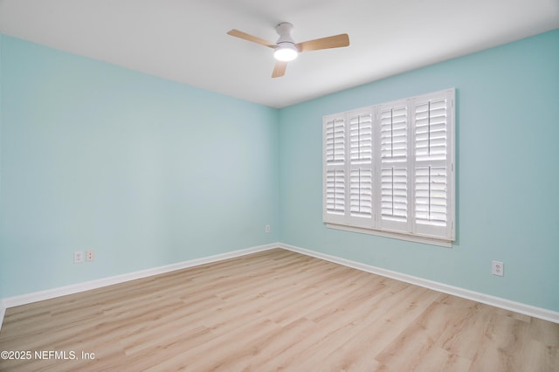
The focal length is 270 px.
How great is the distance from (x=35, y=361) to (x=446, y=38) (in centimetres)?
410

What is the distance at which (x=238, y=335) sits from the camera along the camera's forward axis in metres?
2.13

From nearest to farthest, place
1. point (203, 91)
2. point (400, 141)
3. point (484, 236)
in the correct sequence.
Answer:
1. point (484, 236)
2. point (400, 141)
3. point (203, 91)

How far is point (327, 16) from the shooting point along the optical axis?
2.19 metres

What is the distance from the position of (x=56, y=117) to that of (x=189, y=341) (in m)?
2.58

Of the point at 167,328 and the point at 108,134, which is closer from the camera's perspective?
the point at 167,328

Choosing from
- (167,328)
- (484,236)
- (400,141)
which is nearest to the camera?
(167,328)

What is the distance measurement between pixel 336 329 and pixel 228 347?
88 cm

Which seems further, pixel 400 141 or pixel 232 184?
pixel 232 184

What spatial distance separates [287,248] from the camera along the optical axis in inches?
189

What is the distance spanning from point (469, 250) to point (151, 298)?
3322 millimetres

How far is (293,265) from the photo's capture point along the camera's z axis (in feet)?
12.9

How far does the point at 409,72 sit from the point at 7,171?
14.2 feet

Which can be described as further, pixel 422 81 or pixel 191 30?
pixel 422 81

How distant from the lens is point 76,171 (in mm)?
2885

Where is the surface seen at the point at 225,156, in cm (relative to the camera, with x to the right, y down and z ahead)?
(-84, -46, 422)

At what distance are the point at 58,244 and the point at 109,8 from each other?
2.30 metres

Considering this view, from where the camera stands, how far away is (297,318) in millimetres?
2410

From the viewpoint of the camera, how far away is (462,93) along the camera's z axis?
2.84 m

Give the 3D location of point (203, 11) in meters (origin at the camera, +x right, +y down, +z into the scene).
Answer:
(-0.60, -1.37, 2.12)

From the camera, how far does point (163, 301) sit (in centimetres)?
272

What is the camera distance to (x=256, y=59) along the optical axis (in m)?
2.95

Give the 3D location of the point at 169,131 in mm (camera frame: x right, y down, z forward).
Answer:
(-1458, -726, 3605)
